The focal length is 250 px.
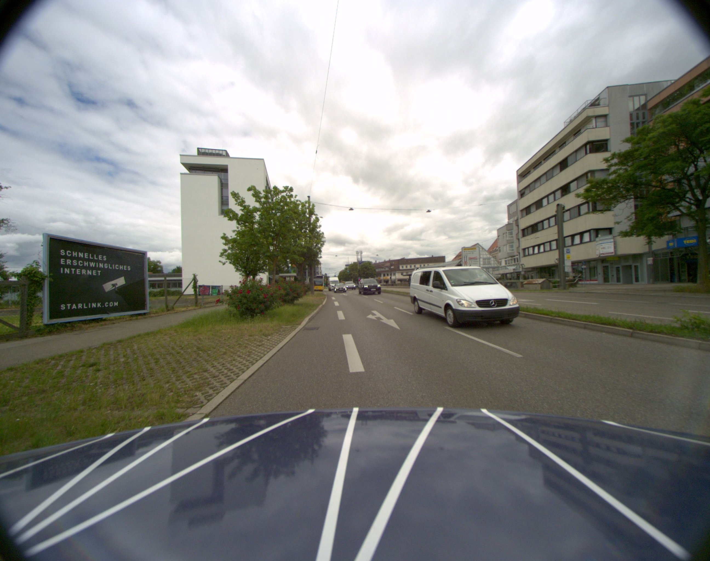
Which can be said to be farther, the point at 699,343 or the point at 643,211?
the point at 643,211

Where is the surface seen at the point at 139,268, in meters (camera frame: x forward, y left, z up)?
(11.18, 9.71, 0.67)

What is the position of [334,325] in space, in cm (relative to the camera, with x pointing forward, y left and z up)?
(951, 86, -160)

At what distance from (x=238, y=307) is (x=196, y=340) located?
2197mm

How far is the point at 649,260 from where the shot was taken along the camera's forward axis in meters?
27.1

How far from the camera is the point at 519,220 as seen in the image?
51.4m

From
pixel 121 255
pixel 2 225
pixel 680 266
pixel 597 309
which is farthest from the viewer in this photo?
pixel 680 266

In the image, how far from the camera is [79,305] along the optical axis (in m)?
8.68

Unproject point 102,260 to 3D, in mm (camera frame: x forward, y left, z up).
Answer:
(9504, 9694, 871)

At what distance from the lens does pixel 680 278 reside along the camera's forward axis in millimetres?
27991

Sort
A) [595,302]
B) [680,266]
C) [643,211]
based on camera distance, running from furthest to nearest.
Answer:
[680,266] → [643,211] → [595,302]

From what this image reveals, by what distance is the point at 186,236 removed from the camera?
138ft

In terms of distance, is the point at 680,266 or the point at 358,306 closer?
the point at 358,306

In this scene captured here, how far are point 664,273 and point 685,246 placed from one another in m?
6.10

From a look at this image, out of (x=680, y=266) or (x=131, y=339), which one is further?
(x=680, y=266)

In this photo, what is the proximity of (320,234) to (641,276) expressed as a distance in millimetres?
36628

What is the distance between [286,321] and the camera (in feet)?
31.8

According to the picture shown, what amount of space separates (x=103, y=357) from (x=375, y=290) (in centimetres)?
2212

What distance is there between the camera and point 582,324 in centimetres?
667

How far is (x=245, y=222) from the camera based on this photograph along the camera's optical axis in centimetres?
1178

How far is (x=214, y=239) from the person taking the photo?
4282 centimetres

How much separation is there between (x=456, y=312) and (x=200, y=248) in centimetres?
4631

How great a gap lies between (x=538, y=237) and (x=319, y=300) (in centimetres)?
4302
